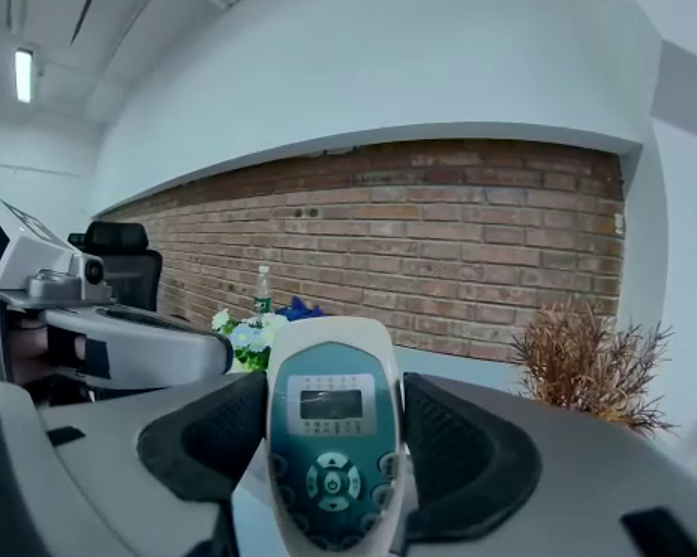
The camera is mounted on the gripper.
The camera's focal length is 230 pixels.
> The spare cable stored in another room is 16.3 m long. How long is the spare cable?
The spare cable is 16.3 m long.
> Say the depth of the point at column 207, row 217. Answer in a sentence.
From the viewpoint of this photo, the point at column 207, row 217 is 110.9 cm away.
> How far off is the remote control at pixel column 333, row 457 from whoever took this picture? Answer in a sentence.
The z-distance from the camera to the remote control at pixel column 333, row 457 is 7.4 cm.
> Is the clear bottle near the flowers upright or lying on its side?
Upright
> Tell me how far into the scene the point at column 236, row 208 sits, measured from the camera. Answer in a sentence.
The point at column 236, row 208 is at a depth of 100.9 cm.
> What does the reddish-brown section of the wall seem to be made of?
It seems to be made of bricks.
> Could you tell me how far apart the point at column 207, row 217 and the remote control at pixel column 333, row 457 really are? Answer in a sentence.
In the real scene, the point at column 207, row 217 and the remote control at pixel column 333, row 457 are separated by 135.9 cm, point to point.
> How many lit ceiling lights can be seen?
There is one lit ceiling light.
